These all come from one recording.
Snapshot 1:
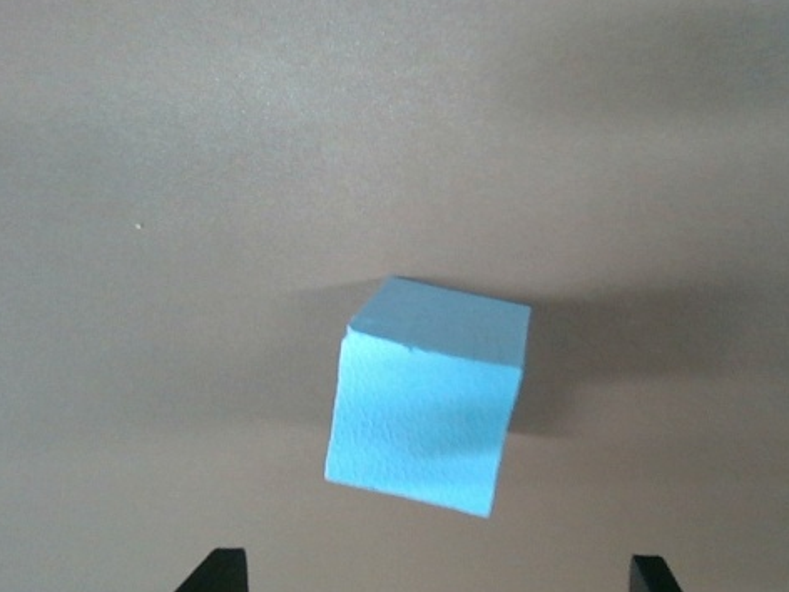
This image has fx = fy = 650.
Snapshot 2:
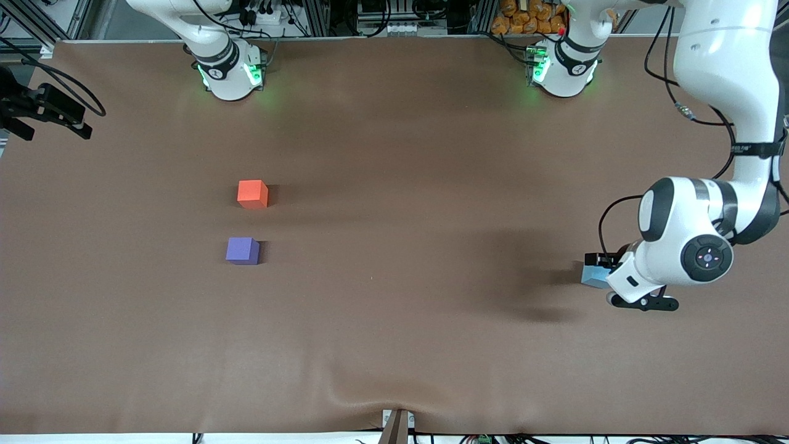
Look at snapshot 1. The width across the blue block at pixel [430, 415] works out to 0.057 meters.
